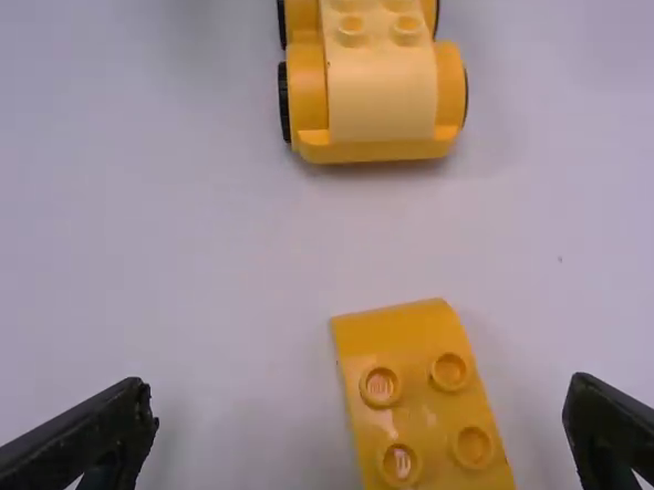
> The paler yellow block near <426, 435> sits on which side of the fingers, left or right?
right
